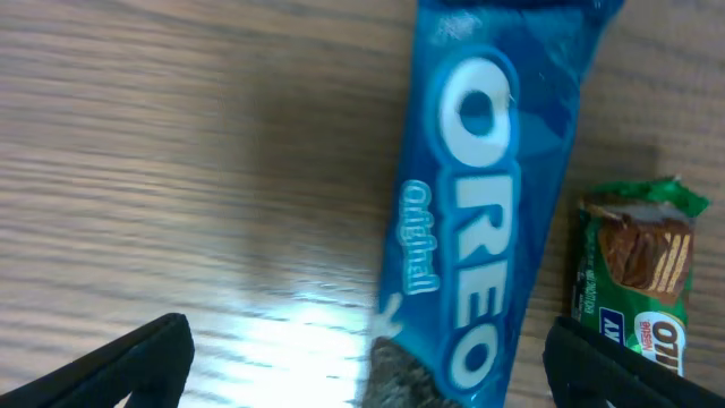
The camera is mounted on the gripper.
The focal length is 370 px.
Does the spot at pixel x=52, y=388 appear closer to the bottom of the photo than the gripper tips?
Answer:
yes
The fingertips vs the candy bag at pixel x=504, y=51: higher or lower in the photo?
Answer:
lower
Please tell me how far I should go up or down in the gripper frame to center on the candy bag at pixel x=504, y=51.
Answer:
up by 66 mm
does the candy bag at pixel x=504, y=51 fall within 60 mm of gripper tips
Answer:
no
